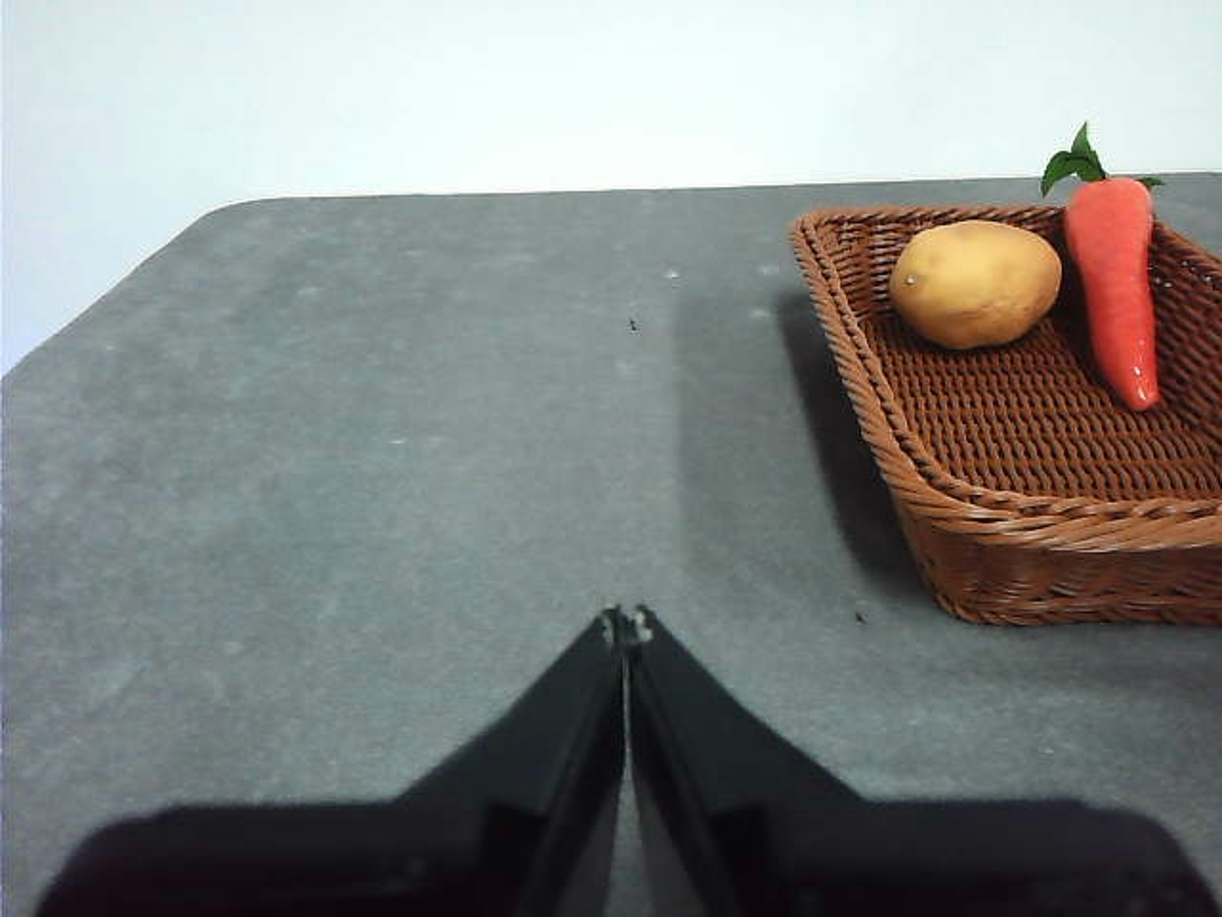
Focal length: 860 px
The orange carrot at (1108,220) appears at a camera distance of 17 in.
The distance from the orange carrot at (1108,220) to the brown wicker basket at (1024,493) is 7 in.
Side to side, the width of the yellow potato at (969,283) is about 3 in.
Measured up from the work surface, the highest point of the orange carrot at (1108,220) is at 3 in.
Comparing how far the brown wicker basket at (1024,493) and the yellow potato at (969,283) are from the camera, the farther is the yellow potato.
